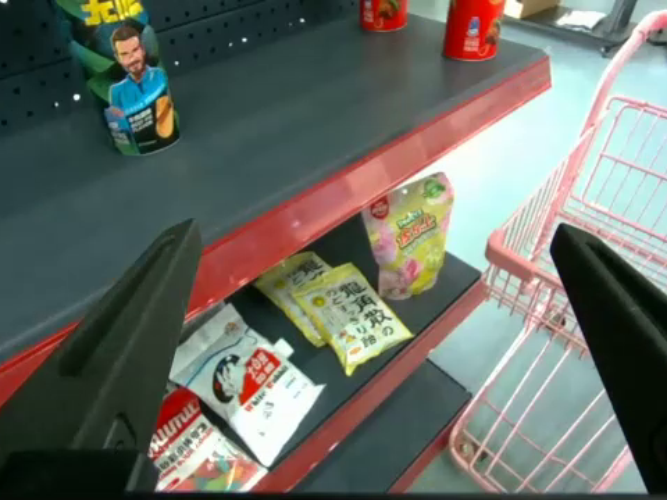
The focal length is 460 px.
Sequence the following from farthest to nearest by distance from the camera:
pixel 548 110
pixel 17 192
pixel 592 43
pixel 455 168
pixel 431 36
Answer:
pixel 592 43
pixel 548 110
pixel 455 168
pixel 431 36
pixel 17 192

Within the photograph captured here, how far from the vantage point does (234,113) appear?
477 mm

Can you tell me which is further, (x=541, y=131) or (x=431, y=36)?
(x=541, y=131)

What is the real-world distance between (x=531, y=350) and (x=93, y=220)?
115.5 cm

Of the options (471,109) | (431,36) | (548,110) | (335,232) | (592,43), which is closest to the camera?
(471,109)

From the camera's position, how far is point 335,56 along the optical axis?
579mm

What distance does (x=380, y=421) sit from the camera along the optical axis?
1011mm

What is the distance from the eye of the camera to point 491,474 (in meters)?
0.98

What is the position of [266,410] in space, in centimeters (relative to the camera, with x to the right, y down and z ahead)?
(-9.4, 22.6, 63.3)

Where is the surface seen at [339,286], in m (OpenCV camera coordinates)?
(0.011, 0.066, 0.791)

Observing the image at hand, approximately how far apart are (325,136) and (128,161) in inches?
7.19

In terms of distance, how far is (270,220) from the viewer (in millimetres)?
354

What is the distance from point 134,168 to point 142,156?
2.1cm

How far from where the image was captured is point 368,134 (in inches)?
16.46

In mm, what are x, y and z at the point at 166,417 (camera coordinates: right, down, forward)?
(-227, 228, 615)

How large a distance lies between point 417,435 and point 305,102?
2.589 ft

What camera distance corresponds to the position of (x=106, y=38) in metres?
0.36

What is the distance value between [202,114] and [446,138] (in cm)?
25.5

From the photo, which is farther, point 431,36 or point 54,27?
point 431,36

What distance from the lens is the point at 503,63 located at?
517mm

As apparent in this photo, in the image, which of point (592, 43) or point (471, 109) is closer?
point (471, 109)

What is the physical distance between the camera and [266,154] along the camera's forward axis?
0.41 m

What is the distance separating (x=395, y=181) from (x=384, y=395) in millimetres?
406
